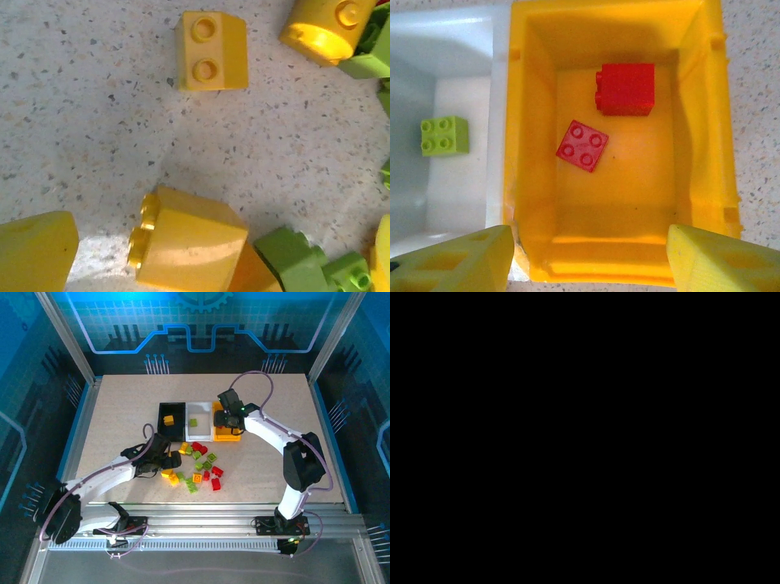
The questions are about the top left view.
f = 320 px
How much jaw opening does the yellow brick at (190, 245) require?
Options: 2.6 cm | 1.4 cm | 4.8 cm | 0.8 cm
4.8 cm
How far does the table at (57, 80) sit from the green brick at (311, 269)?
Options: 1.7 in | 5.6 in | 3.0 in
5.6 in
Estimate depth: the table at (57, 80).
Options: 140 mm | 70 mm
140 mm
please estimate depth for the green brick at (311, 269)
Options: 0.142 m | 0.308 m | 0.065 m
0.142 m
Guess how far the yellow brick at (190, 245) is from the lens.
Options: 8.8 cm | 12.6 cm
12.6 cm
